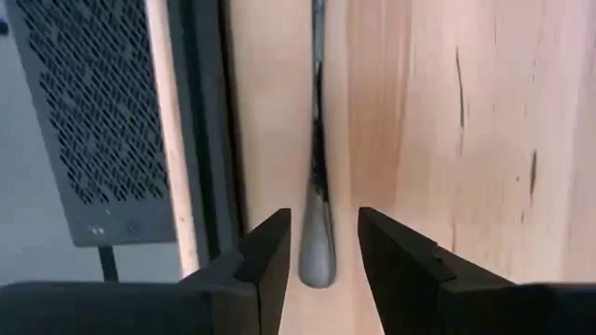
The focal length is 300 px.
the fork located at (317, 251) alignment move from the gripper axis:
left 0.2 centimeters, down 3.1 centimeters
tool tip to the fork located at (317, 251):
4.1 centimeters
